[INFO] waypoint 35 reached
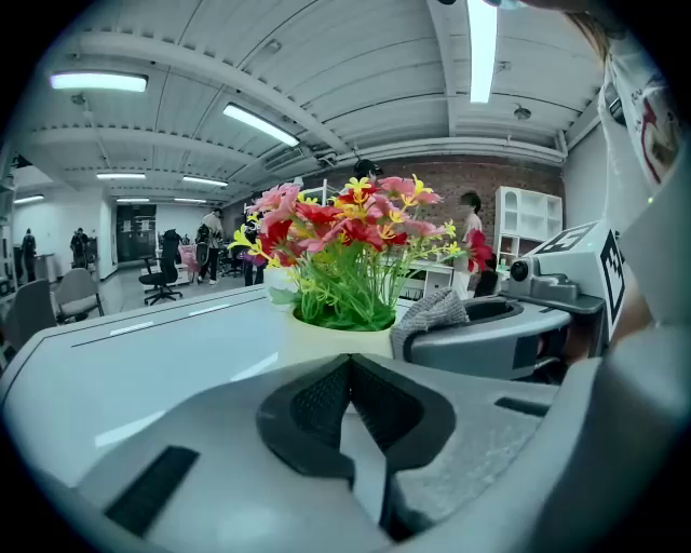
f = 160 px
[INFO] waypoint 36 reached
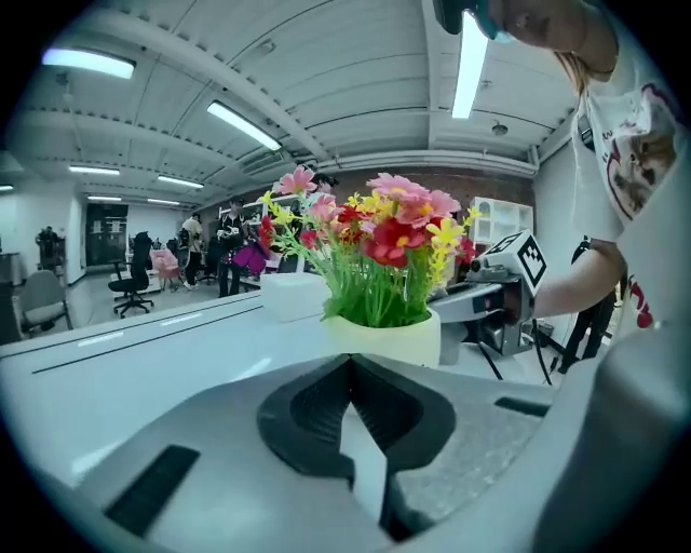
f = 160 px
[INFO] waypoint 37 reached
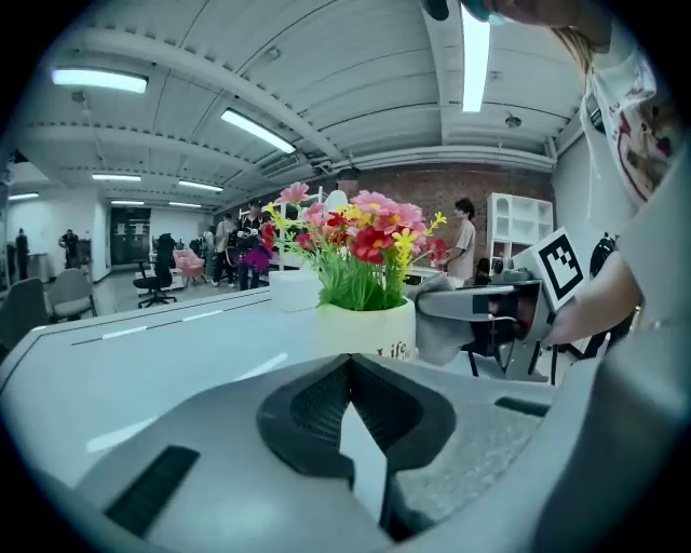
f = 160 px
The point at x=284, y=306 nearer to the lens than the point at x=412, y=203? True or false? True.
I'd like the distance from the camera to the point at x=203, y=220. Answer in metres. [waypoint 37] Close to 4.55 m.
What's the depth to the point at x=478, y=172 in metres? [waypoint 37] Roughly 2.03 m.
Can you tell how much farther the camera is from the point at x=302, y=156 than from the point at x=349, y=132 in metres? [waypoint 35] That's about 0.41 m.
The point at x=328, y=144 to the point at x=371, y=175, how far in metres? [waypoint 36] About 1.03 m apart.
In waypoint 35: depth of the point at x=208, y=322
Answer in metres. I'd estimate 0.25 m.
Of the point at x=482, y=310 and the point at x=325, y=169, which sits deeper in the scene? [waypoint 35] That would be the point at x=325, y=169.
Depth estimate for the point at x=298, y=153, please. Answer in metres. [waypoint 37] Somewhere near 2.76 m.
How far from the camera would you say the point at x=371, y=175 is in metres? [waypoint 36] 2.81 m.
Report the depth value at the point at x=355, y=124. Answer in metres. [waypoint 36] I'd say 2.04 m.
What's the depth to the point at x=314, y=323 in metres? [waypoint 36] 0.30 m or so.
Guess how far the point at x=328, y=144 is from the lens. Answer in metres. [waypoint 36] It's roughly 2.60 m from the lens.
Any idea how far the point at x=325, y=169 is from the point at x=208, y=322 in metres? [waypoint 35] roughly 3.86 m
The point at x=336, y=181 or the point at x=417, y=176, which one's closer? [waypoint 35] The nearer one is the point at x=417, y=176.
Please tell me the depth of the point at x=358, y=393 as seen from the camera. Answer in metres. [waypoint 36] I'd estimate 0.08 m.
